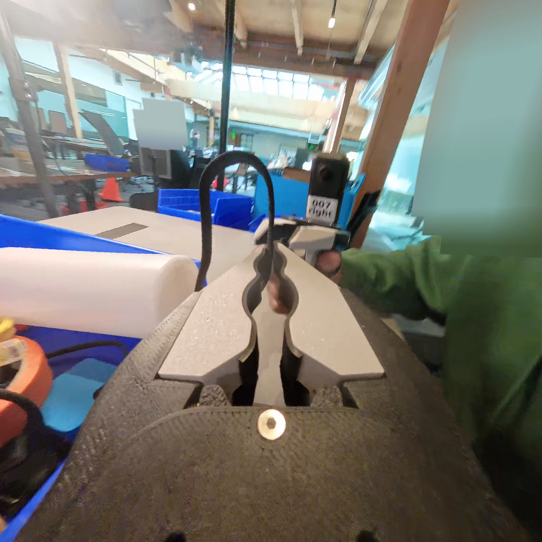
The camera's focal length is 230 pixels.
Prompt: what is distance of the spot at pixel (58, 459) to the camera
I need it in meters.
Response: 0.151 meters

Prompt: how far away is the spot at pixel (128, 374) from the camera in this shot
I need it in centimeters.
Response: 6.4 centimeters

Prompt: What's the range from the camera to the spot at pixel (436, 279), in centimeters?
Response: 35.1 centimeters

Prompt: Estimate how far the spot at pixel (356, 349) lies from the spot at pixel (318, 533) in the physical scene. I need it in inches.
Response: 1.7 inches

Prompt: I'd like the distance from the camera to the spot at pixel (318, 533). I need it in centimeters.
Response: 3.7 centimeters

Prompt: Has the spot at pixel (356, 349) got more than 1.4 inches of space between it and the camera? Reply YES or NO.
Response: YES

